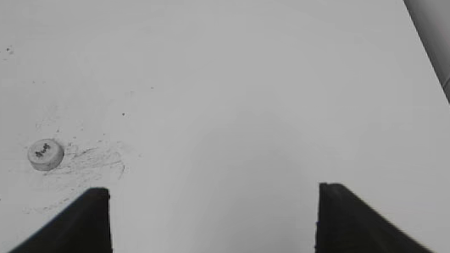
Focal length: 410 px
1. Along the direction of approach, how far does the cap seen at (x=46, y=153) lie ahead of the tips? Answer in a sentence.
Ignoring sideways offset, the cap seen at (x=46, y=153) is ahead of the fingertips along the gripper's axis by 24.4 cm.
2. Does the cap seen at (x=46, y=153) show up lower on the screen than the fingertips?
No.
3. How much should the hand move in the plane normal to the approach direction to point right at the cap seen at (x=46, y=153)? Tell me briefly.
Move the gripper 15.2 cm left and 10.4 cm down.
